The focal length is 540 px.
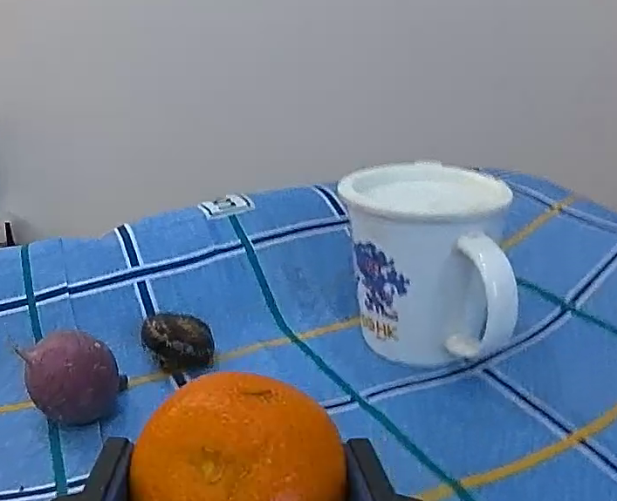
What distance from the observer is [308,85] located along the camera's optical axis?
120.6cm

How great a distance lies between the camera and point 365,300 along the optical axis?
309 mm

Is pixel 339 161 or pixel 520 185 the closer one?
pixel 520 185

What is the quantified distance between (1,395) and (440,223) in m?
0.266

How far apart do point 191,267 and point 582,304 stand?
260 millimetres

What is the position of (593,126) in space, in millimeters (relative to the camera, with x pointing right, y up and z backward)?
(638, 287, -1054)

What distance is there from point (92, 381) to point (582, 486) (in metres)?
0.238

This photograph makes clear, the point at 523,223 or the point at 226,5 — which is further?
the point at 226,5

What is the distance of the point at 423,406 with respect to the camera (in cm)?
26.2

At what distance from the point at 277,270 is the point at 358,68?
2.984 feet

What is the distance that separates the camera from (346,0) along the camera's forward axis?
43.63 inches

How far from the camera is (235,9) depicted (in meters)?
1.177

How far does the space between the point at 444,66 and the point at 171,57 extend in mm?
657

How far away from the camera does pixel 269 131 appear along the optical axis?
1269 mm

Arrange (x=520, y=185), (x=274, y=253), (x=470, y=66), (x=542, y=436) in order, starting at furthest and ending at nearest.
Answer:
(x=470, y=66), (x=520, y=185), (x=274, y=253), (x=542, y=436)

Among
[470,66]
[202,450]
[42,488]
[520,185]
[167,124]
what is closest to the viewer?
[202,450]

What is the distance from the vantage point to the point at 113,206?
1.447 m

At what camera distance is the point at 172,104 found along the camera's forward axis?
1303 mm

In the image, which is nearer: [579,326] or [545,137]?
[579,326]

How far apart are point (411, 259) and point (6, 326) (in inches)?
9.99

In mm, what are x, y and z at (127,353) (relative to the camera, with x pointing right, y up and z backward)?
(-111, -63, -312)

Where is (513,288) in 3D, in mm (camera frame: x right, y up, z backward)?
(102, -17, -253)

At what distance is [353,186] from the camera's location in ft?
1.022
